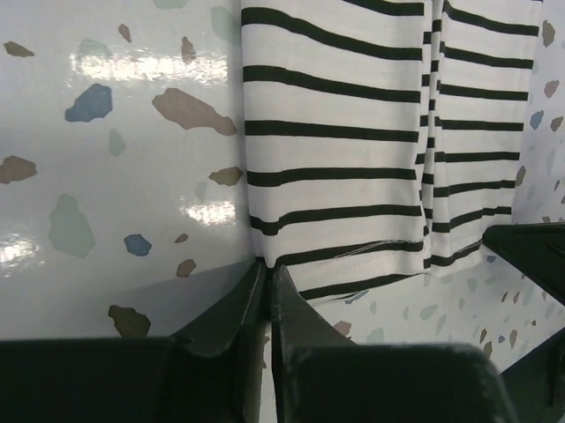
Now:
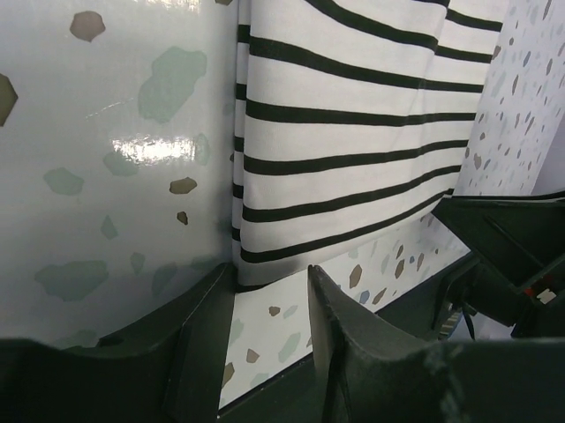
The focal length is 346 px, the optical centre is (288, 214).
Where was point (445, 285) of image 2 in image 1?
[556, 356]
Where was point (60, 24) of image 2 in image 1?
[170, 274]
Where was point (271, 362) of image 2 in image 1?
out of view
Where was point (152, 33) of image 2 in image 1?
[225, 256]
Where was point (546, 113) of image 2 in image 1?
out of view
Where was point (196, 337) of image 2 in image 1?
on the gripper
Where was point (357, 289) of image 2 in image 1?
hidden
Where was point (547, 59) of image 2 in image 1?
out of view
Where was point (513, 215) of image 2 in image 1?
out of view
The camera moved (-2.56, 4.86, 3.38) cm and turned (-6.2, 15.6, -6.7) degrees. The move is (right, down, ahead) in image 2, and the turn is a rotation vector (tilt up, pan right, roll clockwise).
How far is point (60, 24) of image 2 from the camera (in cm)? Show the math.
Match in image 1: (170, 274)
Lens distortion: small
Without the rotation = (170, 274) rotated by (6.2, -15.6, 6.7) degrees = (48, 220)
Parallax in y = 220 - 24 = 196 px
Pixels from centre = 220 - 214 = 6 px
Depth = (focal length * move down - pixels from centre * move ahead) / parallax = (346 * 4.86 - 6 * 3.38) / 196 = (1681.56 - 20.28) / 196 = 1661.28 / 196 = 8.5 cm
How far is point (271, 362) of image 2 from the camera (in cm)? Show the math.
Match in image 1: out of view, so can't triangulate
Estimated depth ~ 20.4 cm
